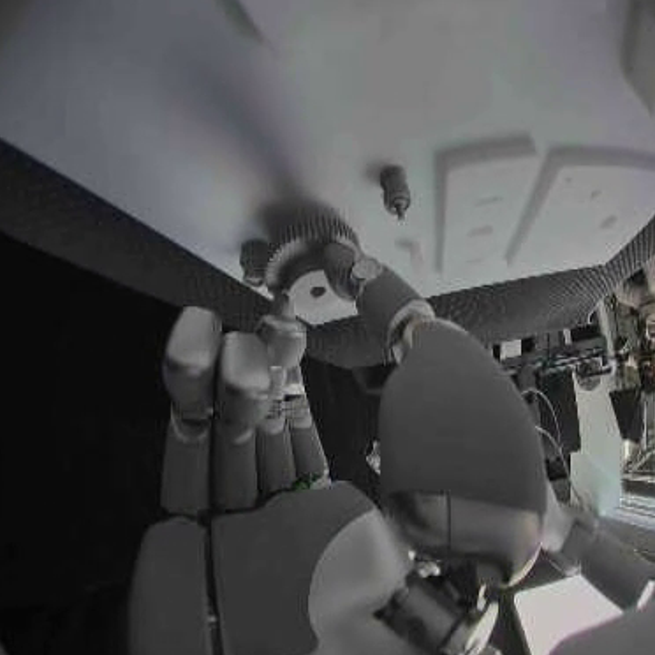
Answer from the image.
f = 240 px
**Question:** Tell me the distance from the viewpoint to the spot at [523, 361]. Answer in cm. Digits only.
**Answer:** 82.0

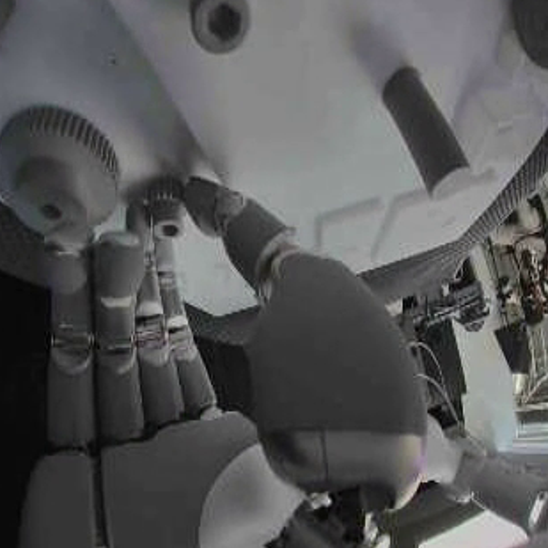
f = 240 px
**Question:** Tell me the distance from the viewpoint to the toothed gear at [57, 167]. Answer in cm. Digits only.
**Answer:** 6.4

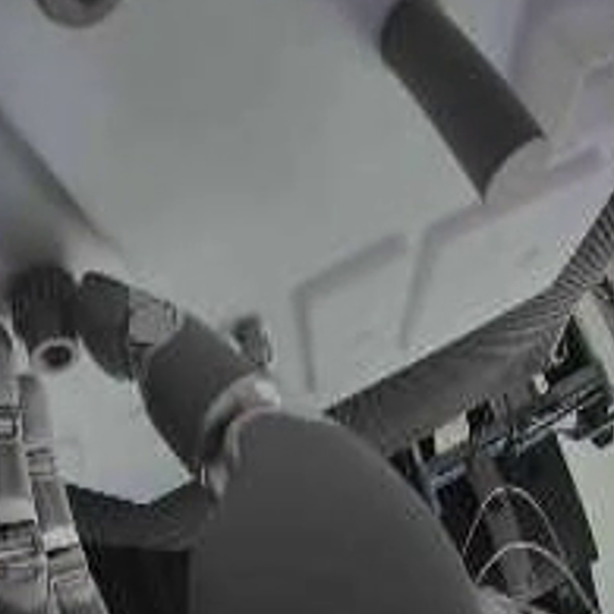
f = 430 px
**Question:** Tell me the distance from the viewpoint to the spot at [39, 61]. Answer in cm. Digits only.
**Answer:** 6.2

